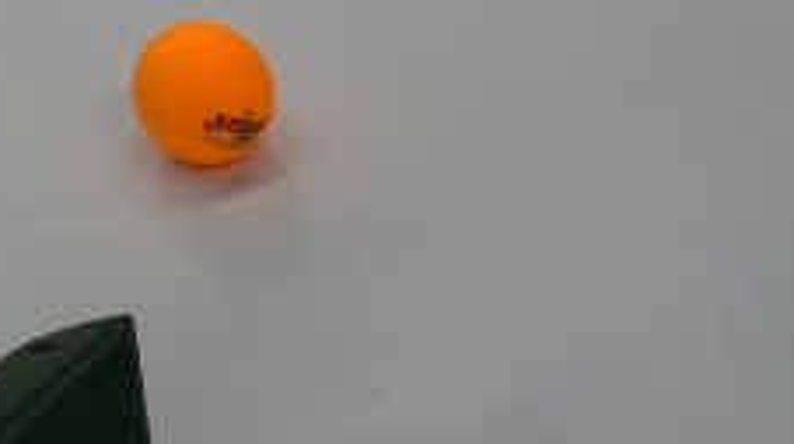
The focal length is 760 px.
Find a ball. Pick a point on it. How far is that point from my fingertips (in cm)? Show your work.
Where the fingertips would meet: pixel (508, 345), depth ≈ 11.2 cm
Ball: pixel (201, 78), depth ≈ 20.8 cm
Forward = object depth - fingertip depth = 20.8 - 11.2 = 9.6 cm
Right of the fingertips ≈ -7.6 cm
Down from the fingertips ≈ -7.2 cm
Total distance = √(forward² + right² + down²) = √(9.6² + (-7.6)² + (-7.2)²) = 14.2 cm
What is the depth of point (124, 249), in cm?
20.9
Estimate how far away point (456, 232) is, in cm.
23.1
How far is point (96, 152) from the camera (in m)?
0.230
